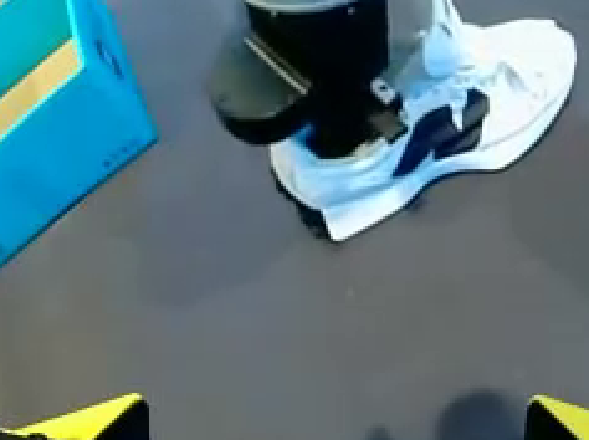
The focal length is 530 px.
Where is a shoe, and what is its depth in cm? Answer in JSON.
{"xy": [485, 93], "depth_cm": 40.5}
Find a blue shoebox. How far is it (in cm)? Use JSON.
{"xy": [38, 118], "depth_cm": 47.6}
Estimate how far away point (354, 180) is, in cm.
40.4
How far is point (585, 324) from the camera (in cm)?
36.2
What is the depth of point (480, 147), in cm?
42.4
